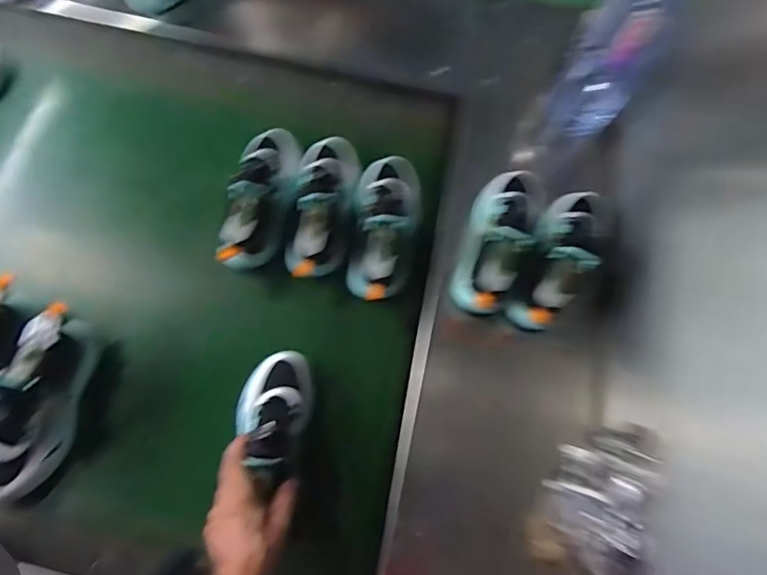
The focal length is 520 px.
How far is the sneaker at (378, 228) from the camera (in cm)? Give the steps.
Edges: (395, 156), (376, 301)
Real size across the line of sight ≈ 20.4 cm
Size in pixels = √((395 − 376)² + (301 − 156)²) = 146 px
Distance from the camera = focal length × real size / size in pixels = 520 × 20.4 / 146 = 72.7 cm
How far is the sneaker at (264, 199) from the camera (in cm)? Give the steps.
Edges: (277, 127), (239, 270)
Real size across the line of sight ≈ 20.8 cm
Size in pixels = √((277 − 239)² + (270 − 127)²) = 148 px
Distance from the camera = focal length × real size / size in pixels = 520 × 20.8 / 148 = 73.1 cm
